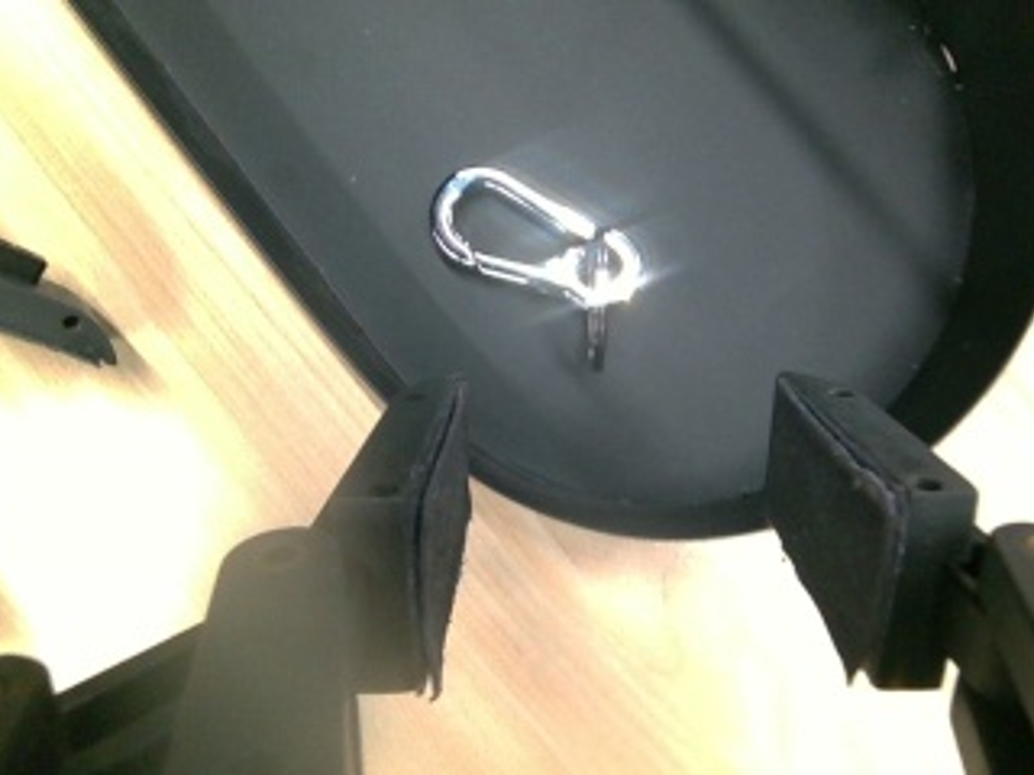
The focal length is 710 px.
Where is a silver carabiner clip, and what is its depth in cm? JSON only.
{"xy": [596, 272], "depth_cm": 16.1}
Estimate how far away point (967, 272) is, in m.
0.163
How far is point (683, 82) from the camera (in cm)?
16.3
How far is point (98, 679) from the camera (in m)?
0.060
